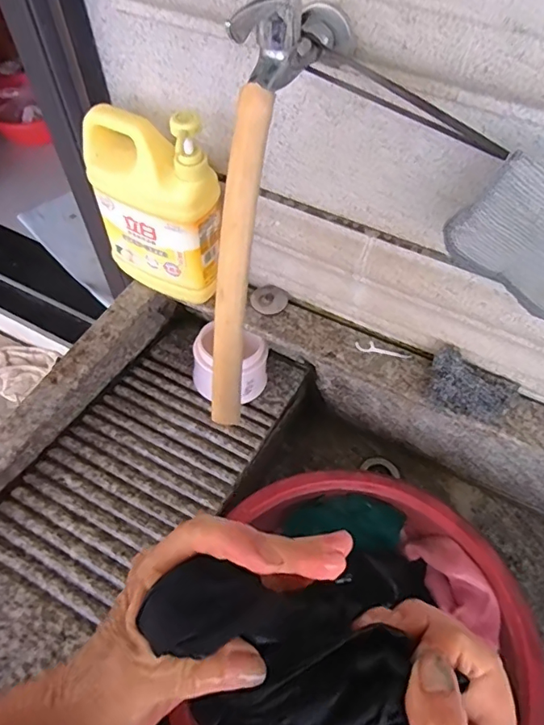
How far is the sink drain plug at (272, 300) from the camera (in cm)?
67.2
